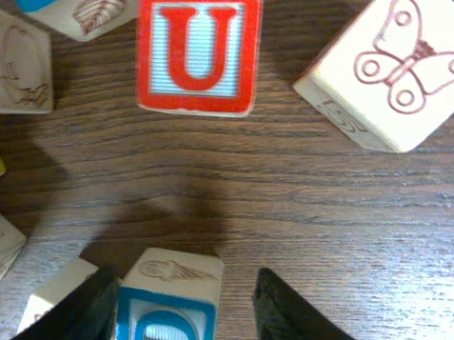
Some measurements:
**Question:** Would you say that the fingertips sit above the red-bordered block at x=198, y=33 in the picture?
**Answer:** Nope.

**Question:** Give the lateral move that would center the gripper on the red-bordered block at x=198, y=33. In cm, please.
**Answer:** For the red-bordered block at x=198, y=33: 0.4cm right.

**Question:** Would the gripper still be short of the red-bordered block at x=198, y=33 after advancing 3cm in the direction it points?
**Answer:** Nope.

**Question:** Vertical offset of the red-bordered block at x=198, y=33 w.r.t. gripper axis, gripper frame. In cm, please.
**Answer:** It's 7.0cm up.

